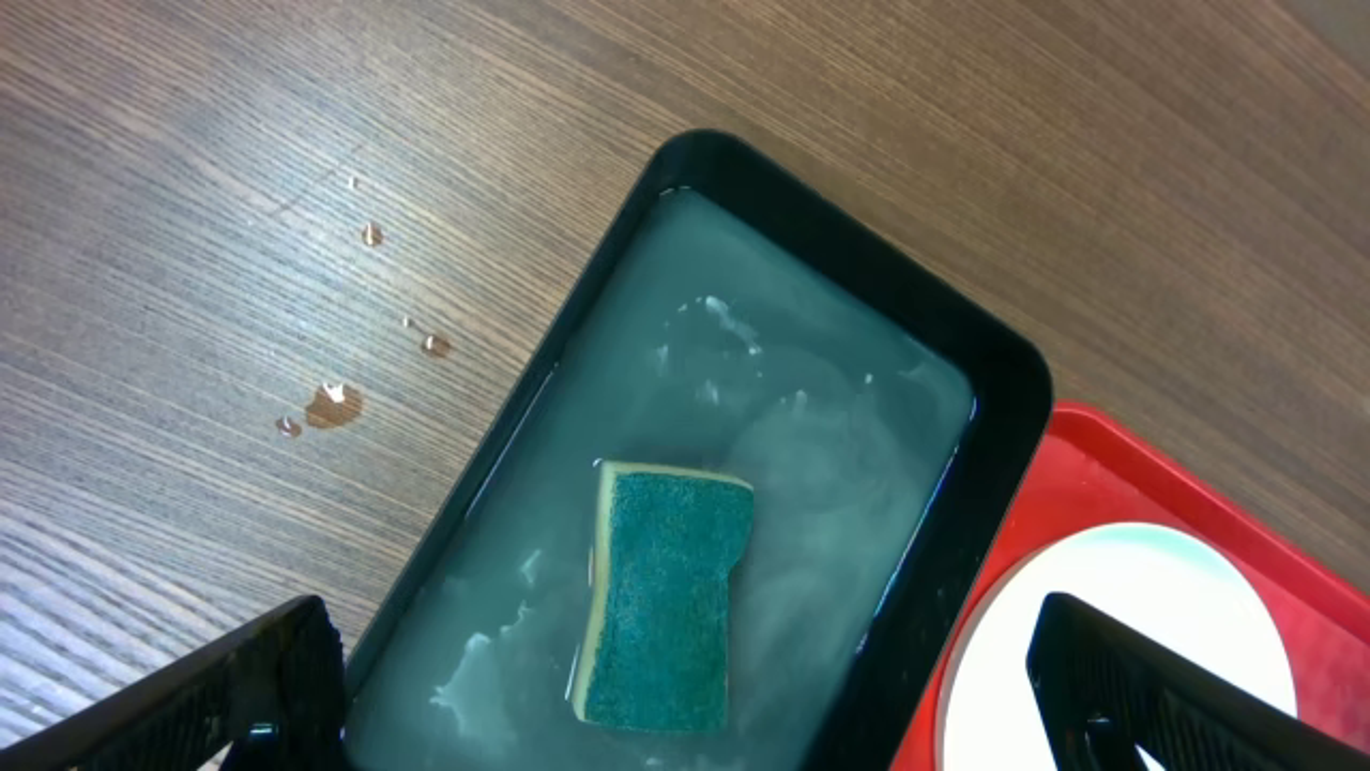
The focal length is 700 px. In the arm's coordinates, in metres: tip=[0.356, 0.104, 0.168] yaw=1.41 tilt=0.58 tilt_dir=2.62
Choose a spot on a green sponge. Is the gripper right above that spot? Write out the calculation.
Green sponge: pixel (673, 523)
Spot straight below the gripper: (577, 509)
Error right in the image: about 0.032 m
Error up in the image: about -0.003 m
Image right, in the arm's axes = (cos(yaw), sin(yaw)) = (cos(1.41), sin(1.41)) = (0.160, 0.987)
Image up, in the arm's axes = (-sin(yaw), cos(yaw)) = (-0.987, 0.160)
Move = error right * image right + error up * image up = 0.032 * (0.160, 0.987) + (-0.003) * (-0.987, 0.160) = (0.008, 0.031) m
Target = tip + move = (0.356, 0.104) + (0.008, 0.031) = (0.364, 0.135) m
Length of the move = sqrt(0.008^2 + 0.031^2) = 0.032 m
Lined up (within 0.02 m)? 0.032 >= 0.02, so no
